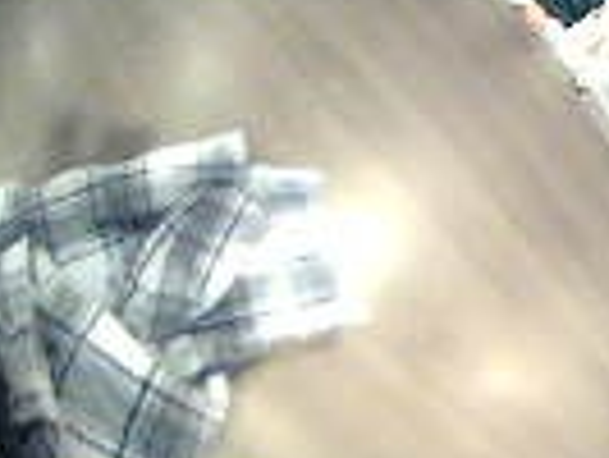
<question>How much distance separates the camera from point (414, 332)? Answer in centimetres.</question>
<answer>approx. 23.7 cm</answer>
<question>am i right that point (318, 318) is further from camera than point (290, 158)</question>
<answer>no</answer>
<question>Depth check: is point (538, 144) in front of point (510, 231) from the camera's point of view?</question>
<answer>no</answer>
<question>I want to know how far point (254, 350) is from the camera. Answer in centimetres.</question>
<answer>approx. 19.4 cm</answer>
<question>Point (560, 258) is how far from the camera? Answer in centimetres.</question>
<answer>approx. 32.1 cm</answer>
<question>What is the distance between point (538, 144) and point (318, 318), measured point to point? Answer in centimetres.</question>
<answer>approx. 40.2 cm</answer>
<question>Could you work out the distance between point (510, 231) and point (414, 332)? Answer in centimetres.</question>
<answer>approx. 16.7 cm</answer>
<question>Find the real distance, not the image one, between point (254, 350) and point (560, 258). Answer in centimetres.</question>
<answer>approx. 34.6 cm</answer>
